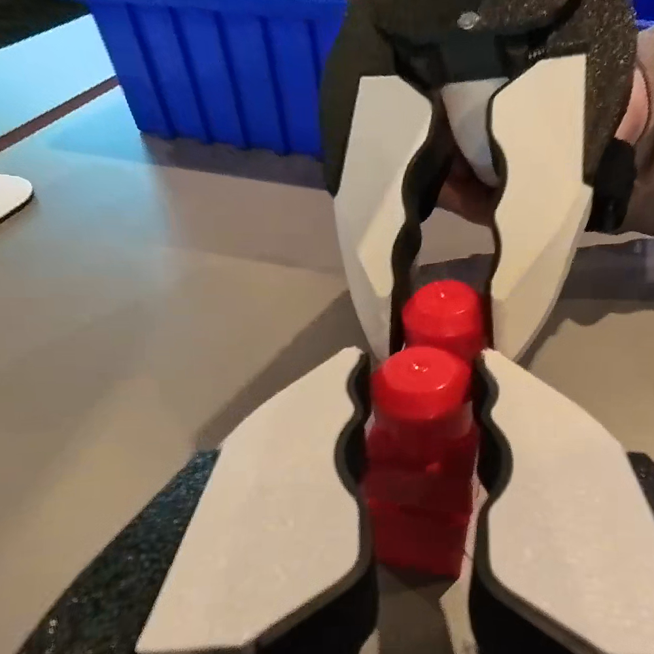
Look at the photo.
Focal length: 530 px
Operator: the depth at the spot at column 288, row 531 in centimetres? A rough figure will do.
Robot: 8 centimeters.
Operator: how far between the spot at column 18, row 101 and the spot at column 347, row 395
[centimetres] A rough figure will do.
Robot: 54 centimeters.
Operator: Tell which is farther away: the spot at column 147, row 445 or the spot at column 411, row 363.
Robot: The spot at column 147, row 445.
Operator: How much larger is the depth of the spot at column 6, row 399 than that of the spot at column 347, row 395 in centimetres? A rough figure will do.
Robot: 15 centimeters.
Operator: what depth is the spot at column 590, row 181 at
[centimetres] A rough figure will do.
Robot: 14 centimeters.
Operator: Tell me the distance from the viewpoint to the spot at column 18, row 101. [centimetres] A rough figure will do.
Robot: 54 centimeters.
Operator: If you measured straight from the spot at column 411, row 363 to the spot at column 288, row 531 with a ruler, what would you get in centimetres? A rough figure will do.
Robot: 6 centimeters.
